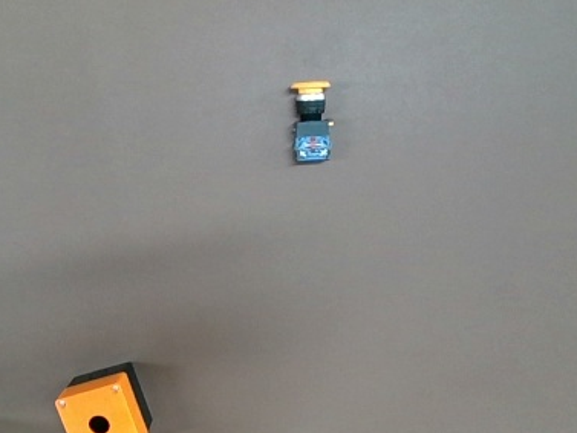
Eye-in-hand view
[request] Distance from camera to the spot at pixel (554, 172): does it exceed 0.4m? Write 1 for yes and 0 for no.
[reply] 1
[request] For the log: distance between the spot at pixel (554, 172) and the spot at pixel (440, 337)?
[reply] Estimated: 0.210m.
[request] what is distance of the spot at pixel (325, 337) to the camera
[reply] The spot at pixel (325, 337) sits about 0.647m away.
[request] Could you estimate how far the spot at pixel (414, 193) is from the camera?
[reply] It's about 0.633m away.
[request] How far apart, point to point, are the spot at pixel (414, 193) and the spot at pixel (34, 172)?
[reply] Estimated: 0.398m.
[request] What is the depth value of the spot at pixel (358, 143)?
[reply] It's about 0.624m away.
